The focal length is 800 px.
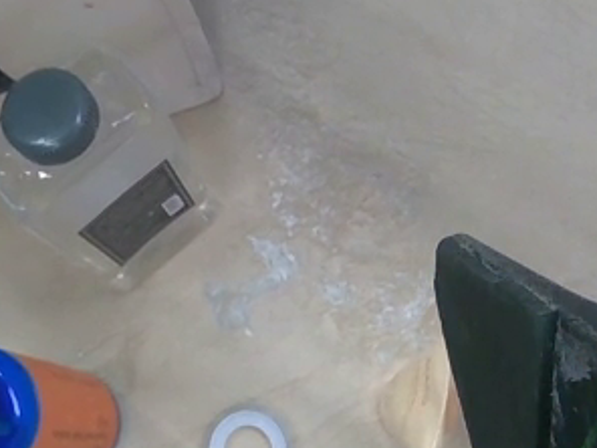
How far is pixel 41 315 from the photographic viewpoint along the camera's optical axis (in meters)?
0.447

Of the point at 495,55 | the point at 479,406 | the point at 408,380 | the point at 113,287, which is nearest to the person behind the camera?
the point at 479,406

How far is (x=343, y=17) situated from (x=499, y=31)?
9.3 centimetres

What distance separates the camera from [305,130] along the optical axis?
0.470m

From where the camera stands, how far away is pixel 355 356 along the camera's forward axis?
0.435 metres

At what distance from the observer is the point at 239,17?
0.491 meters

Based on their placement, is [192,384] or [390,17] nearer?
[192,384]

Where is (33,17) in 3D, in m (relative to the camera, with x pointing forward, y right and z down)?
(0.337, -0.118, -0.092)

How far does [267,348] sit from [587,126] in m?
0.220

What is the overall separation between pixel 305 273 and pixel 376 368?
0.063 m

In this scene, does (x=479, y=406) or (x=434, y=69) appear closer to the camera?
(x=479, y=406)

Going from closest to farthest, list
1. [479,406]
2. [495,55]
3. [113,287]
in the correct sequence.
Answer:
[479,406]
[113,287]
[495,55]

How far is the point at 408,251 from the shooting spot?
0.449 m

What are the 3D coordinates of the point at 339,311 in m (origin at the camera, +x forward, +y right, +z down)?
(0.441, 0.021, 0.047)

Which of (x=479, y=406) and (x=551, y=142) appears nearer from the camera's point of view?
(x=479, y=406)

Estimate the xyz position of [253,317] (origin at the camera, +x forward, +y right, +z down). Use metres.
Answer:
(0.442, -0.026, 0.051)

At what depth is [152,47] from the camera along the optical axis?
411 millimetres

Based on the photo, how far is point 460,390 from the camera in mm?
141

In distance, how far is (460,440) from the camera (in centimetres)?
42.1

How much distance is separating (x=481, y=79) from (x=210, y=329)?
214 millimetres

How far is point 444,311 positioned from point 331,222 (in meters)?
0.306

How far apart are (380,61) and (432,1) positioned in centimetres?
5.2

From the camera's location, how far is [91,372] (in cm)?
43.7
